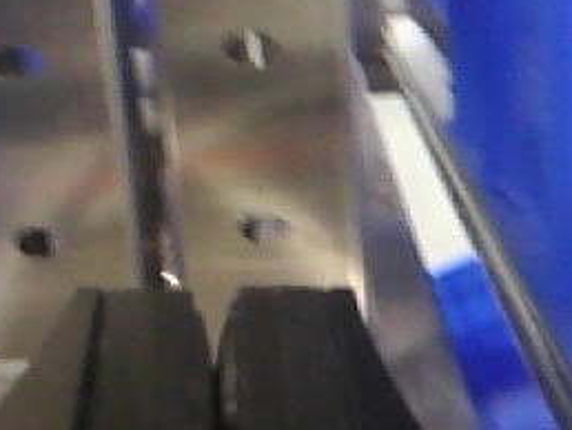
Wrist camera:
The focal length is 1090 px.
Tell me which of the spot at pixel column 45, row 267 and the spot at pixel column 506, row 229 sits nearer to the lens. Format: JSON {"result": "spot at pixel column 45, row 267"}
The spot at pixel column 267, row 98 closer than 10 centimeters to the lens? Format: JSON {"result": false}
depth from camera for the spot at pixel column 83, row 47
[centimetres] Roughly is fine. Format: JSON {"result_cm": 27}
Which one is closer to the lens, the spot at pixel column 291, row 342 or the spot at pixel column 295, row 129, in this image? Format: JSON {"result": "spot at pixel column 291, row 342"}
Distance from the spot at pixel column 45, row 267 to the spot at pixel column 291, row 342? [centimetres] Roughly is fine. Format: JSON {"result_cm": 21}
